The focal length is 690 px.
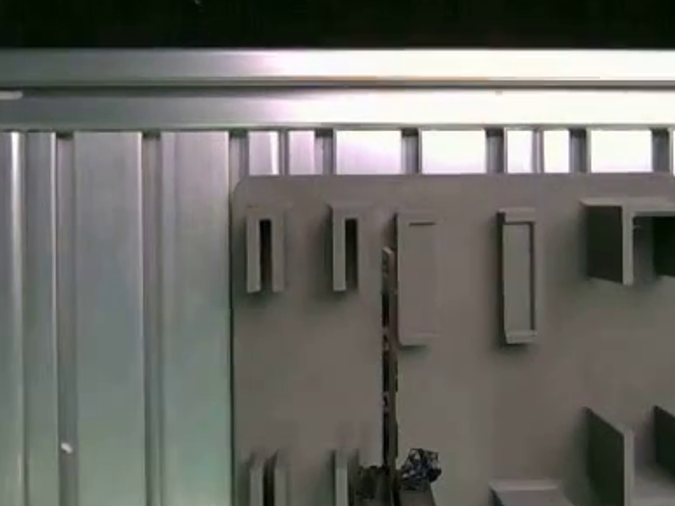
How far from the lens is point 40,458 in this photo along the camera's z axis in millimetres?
324

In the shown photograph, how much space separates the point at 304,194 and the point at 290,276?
1.47 inches

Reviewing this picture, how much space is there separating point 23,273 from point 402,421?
18.5 centimetres

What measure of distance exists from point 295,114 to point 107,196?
93 millimetres

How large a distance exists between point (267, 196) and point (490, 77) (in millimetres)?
116

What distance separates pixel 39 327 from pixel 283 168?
13.3 centimetres

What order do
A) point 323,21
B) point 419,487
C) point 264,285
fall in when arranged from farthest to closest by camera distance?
point 323,21 → point 264,285 → point 419,487

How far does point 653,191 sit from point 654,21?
0.942 metres

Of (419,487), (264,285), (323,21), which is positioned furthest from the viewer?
(323,21)

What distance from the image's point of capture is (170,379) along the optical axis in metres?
0.321

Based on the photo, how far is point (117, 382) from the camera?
0.321 metres

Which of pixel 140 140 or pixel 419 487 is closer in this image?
pixel 419 487

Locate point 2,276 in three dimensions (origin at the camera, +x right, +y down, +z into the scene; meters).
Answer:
(-0.152, 0.010, 0.316)

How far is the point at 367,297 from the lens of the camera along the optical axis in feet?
1.031

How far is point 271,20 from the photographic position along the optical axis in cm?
108.9

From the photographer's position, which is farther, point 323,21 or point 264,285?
point 323,21

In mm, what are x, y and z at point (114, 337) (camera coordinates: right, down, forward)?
(-102, 38, 319)

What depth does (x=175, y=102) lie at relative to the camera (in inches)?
12.27

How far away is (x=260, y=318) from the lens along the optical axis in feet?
1.034

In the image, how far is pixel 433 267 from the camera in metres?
0.306

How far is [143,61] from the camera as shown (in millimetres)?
309

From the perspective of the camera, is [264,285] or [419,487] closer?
[419,487]

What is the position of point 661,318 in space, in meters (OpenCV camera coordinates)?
(0.150, 0.030, 0.318)
